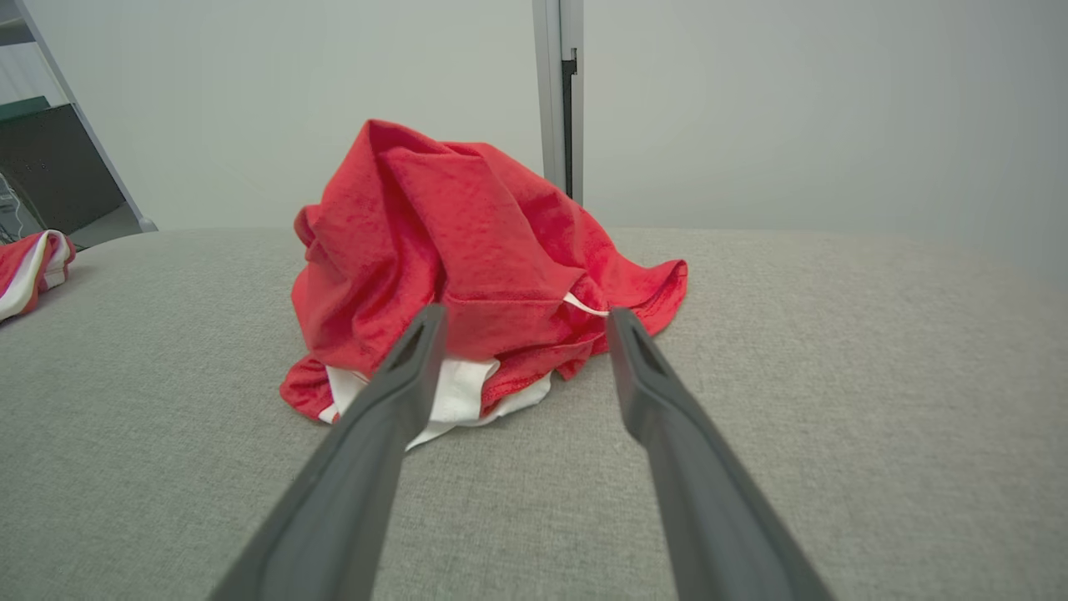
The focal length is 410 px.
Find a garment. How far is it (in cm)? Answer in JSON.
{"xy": [439, 226], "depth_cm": 16.5}
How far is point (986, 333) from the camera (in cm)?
23.7
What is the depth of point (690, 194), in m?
0.636
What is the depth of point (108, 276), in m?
0.397
